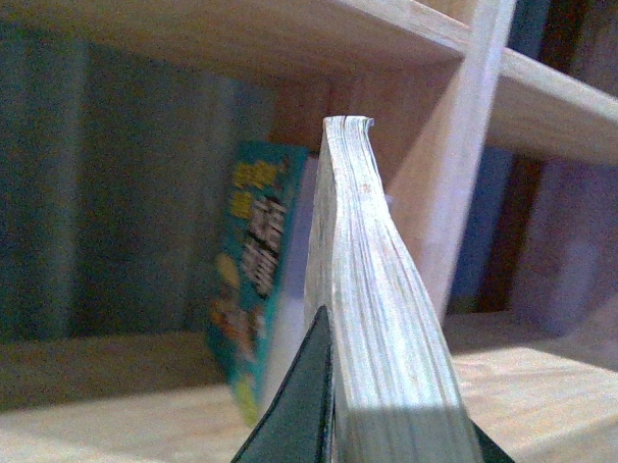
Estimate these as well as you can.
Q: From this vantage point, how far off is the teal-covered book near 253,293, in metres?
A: about 0.387 metres
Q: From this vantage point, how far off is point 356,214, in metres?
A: about 0.093 metres
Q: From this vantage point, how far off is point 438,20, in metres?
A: about 0.240 metres
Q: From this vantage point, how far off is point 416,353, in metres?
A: about 0.069 metres
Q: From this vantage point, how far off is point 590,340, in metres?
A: about 0.680 metres
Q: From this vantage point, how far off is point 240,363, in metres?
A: about 0.401 metres
